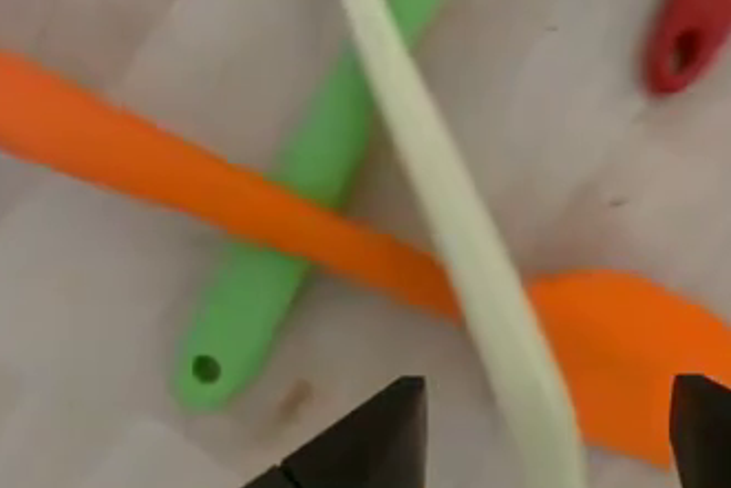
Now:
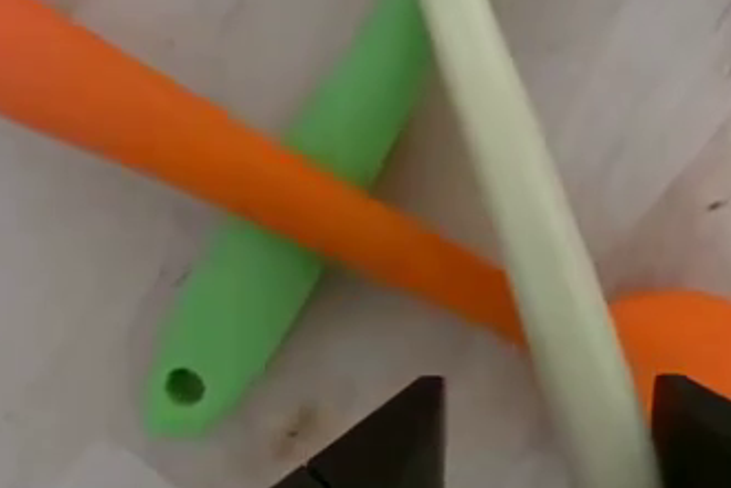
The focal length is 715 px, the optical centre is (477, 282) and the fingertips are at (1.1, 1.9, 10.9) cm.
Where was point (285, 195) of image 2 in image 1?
[275, 217]
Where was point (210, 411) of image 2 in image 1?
[227, 388]
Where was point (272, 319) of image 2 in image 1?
[270, 313]
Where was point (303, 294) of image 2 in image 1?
[291, 293]
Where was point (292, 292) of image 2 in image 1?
[283, 292]
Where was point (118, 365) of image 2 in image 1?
[153, 355]
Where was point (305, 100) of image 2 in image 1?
[286, 141]
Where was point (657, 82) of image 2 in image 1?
[561, 109]
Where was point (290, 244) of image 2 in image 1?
[279, 255]
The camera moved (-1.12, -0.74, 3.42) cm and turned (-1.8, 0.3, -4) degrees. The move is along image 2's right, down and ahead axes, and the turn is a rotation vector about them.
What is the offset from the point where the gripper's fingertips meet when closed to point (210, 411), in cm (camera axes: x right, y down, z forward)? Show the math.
In image 1: (227, 388)
Lens distortion: small
Without the rotation = (227, 388) rotated by (1.8, -0.3, 4) degrees = (218, 348)
Shift in y = 348 − 411 = -63 px
Pixels from centre = 348 − 282 = 66 px
Depth = (focal length × move down − pixels from centre × move ahead) ÷ shift = (715 × (-0.74) − 66 × 3.42) ÷ (-63) = (-529.1 − 225.72) ÷ (-63) = -754.82 ÷ (-63) = 12.0 cm
Right of the camera = (x − centre x) × depth ÷ focal length = (210 − 477) × 12.0 ÷ 715 = -4.5 cm
Down from the camera = (y − centre y) × depth ÷ focal length = (411 − 282) × 12.0 ÷ 715 = 2.2 cm
Offset = (right, down, depth) − fingertips = (-4.5, 2.2, 12.0) − (1.1, 1.9, 10.9) = (-5.6, 0.3, 1.1) cm
Is that point where the fingertips would close? no
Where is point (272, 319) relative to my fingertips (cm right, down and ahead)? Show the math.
In image 1: (270, 313)
Lens distortion: small
Without the rotation = (270, 313) rotated by (1.8, -0.3, 4) degrees = (265, 276)
Shift in y = 276 − 319 = -43 px
Pixels from centre = 276 − 282 = -6 px
Depth = (focal length × move down − pixels from centre × move ahead) ÷ shift = (715 × (-0.74) − (-6) × 3.42) ÷ (-43) = (-529.1 − (-20.52)) ÷ (-43) = -508.58 ÷ (-43) = 11.8 cm
Right of the camera = (x − centre x) × depth ÷ focal length = (272 − 477) × 11.8 ÷ 715 = -3.4 cm
Down from the camera = (y − centre y) × depth ÷ focal length = (319 − 282) × 11.8 ÷ 715 = 0.6 cm
Offset = (right, down, depth) − fingertips = (-3.4, 0.6, 11.8) − (1.1, 1.9, 10.9) = (-4.5, -1.3, 0.9) cm
Is that point where the fingertips would close? maybe
